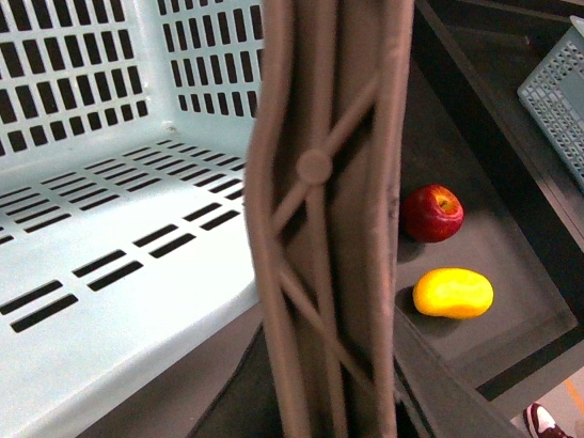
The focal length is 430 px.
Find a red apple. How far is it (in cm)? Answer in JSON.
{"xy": [431, 212], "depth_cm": 56.6}
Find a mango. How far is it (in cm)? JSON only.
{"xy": [454, 293], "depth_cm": 51.7}
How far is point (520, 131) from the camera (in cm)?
90.8
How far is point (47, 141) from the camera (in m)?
0.302
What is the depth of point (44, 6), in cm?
26.8
